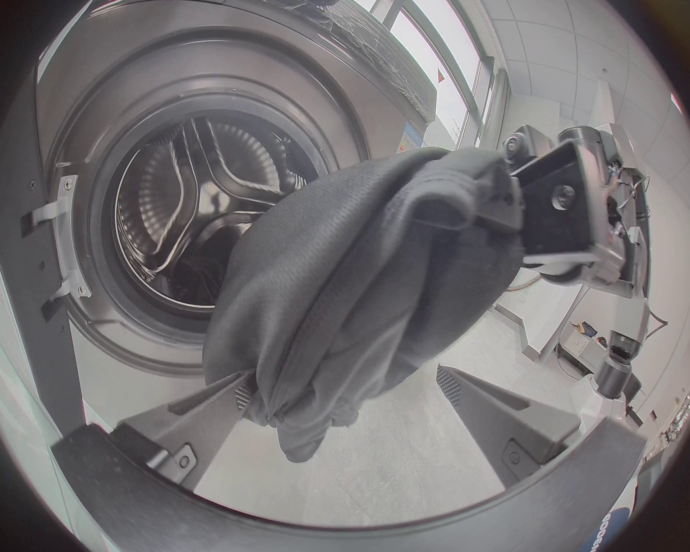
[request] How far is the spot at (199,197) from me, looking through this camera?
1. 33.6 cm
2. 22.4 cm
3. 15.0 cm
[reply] 1. 33.6 cm
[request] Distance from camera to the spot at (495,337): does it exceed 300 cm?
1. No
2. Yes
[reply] 1. No
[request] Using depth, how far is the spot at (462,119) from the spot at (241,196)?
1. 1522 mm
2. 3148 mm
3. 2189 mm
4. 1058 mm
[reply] 3. 2189 mm
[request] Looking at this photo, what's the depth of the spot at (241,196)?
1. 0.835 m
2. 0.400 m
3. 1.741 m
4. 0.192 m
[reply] 2. 0.400 m
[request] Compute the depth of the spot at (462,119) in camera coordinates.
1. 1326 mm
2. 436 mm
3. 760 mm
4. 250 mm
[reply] 1. 1326 mm
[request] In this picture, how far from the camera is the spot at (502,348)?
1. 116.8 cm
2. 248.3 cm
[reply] 1. 116.8 cm
